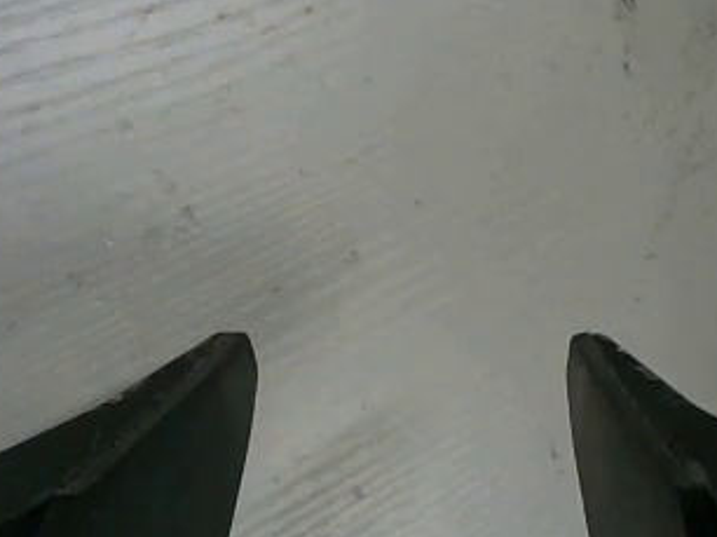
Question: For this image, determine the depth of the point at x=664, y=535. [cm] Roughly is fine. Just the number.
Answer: 9

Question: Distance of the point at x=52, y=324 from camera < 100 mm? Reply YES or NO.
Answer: NO

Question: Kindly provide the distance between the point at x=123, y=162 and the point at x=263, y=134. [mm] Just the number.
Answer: 28

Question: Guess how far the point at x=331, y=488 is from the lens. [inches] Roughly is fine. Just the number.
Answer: 7

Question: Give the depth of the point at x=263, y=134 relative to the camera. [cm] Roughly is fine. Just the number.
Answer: 18

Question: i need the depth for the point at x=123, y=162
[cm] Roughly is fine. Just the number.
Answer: 17

